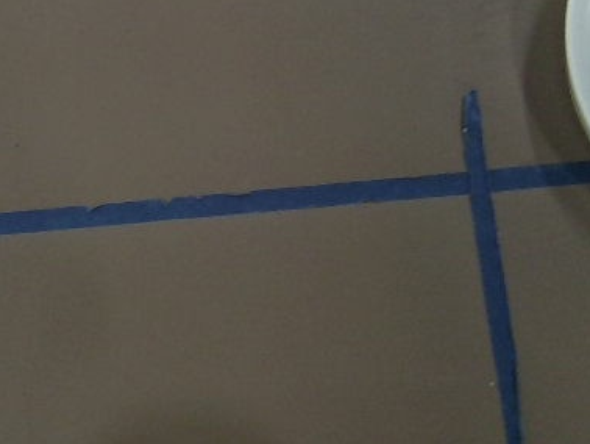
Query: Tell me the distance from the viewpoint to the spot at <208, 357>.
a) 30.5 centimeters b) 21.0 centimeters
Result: a
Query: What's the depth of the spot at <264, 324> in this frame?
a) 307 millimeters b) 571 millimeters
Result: a
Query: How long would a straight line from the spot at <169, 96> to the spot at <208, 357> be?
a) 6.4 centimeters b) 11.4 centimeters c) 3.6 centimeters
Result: b
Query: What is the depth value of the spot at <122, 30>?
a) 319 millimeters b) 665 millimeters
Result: a
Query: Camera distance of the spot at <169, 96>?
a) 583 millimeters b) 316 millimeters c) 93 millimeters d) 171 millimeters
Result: b
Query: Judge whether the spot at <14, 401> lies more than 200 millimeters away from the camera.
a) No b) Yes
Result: b
